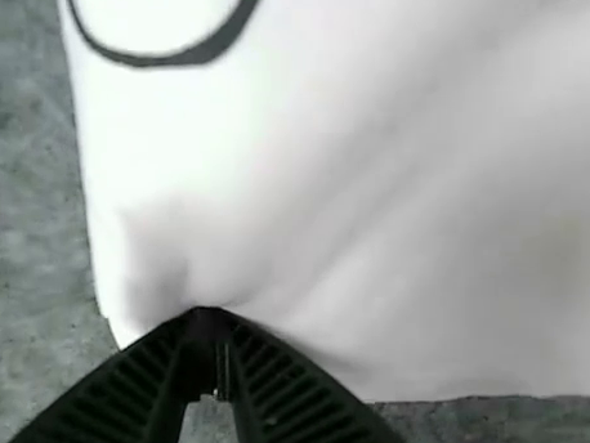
In this image, the depth of point column 409, row 262 is roughly 12.8 cm.
In this image, the depth of point column 93, row 372 is roughly 10.0 cm.
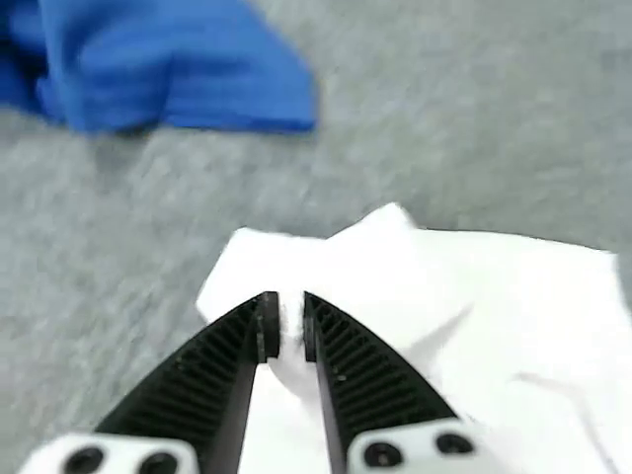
In this image, the depth of the blue shirt at column 159, row 69 is roughly 19.6 cm.
In this image, the depth of point column 206, row 181 is roughly 20.9 cm.
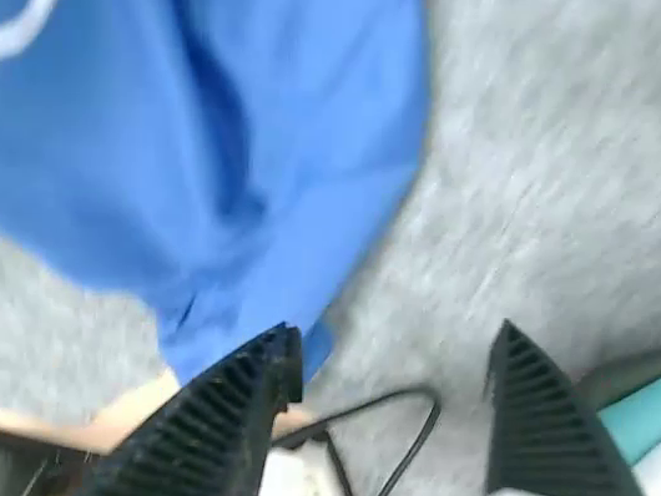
In this image, the depth of point column 230, row 145 is roughly 20.1 cm.
In this image, the depth of point column 122, row 38 is roughly 18.5 cm.
